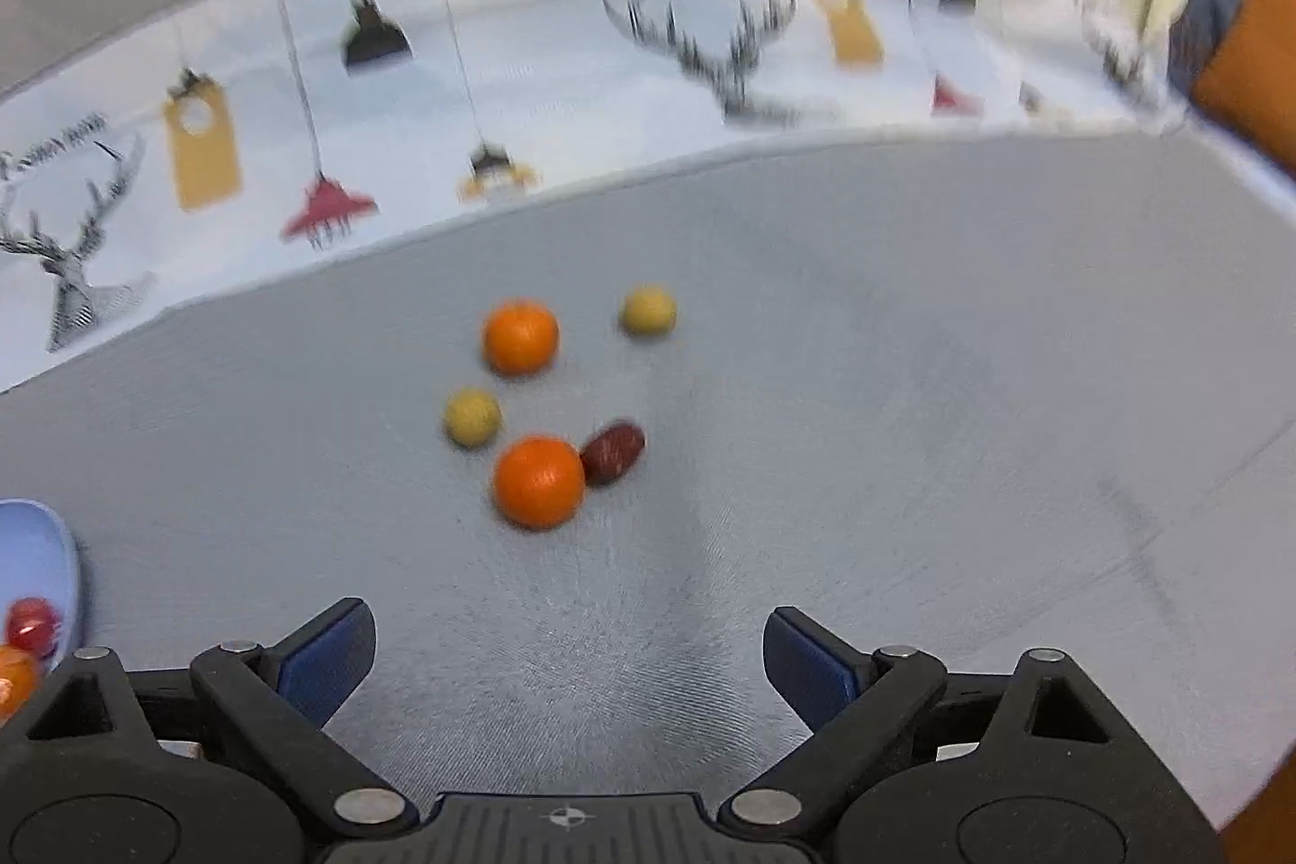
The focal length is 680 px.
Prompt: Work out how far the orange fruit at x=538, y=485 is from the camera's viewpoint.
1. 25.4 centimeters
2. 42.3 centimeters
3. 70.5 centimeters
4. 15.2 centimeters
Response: 1. 25.4 centimeters

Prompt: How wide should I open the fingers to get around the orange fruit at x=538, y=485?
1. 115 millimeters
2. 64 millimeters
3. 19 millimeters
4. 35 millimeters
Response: 4. 35 millimeters

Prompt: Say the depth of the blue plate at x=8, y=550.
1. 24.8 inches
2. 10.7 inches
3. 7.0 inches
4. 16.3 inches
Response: 2. 10.7 inches

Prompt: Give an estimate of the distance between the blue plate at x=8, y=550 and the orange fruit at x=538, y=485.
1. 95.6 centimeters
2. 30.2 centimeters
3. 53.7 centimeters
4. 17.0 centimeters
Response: 2. 30.2 centimeters

